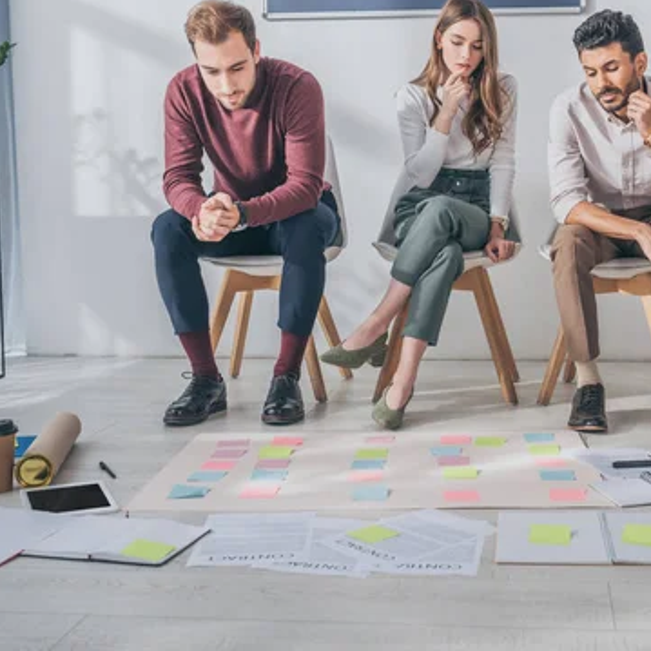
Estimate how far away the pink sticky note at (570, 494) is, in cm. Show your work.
Opposite edges: (549, 495), (587, 495)
Real span ≈ 7.0 cm
Apparent span = 587 − 549 = 38 px
Focal length ≈ 1030 px
Depth = focal length × real span ÷ apparent span = 1030 × 7.0 ÷ 38 = 189.7 cm
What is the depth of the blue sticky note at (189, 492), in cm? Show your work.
Opposite edges: (169, 491), (209, 491)
Real span ≈ 7.5 cm
Apparent span = 209 − 169 = 40 px
Depth = focal length × real span ÷ apparent span = 1030 × 7.5 ÷ 40 = 193.1 cm
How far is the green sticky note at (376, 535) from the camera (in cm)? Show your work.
Opposite edges: (347, 533), (398, 533)
Real span ≈ 8.3 cm
Apparent span = 398 − 347 = 51 px
Depth = focal length × real span ÷ apparent span = 1030 × 8.3 ÷ 51 = 167.6 cm
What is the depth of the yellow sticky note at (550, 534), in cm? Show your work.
Opposite edges: (528, 534), (572, 535)
Real span ≈ 7.0 cm
Apparent span = √((572 − 528)² + (535 − 534)²) = 44 px
Depth = focal length × real span ÷ apparent span = 1030 × 7.0 ÷ 44 = 163.9 cm
